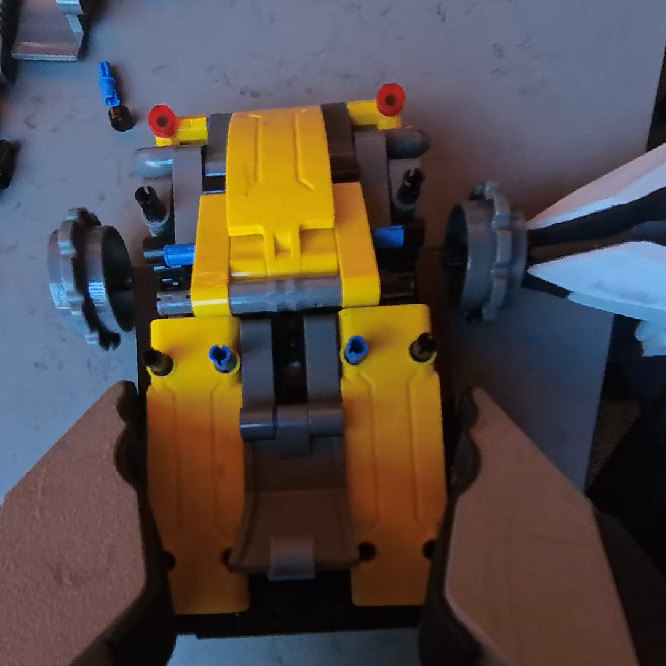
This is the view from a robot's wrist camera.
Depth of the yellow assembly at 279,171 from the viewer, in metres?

Its depth is about 0.135 m.

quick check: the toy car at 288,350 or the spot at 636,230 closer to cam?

The toy car at 288,350, I think.

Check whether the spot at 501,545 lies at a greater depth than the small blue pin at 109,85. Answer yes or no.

no

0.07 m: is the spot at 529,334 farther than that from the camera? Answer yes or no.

yes

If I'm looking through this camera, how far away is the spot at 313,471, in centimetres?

The camera is 11.5 cm from the spot at 313,471.

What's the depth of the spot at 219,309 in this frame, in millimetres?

118 mm or so.

